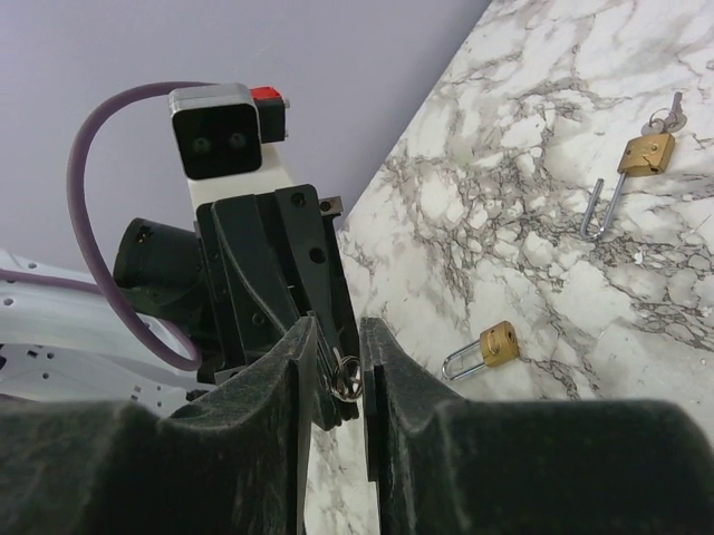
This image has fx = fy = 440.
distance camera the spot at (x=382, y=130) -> Estimated at 70.2 centimetres.
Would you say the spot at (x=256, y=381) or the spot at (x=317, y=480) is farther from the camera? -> The spot at (x=317, y=480) is farther.
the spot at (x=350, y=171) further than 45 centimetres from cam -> Yes
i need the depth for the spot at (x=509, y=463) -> It's about 3.2 centimetres away.
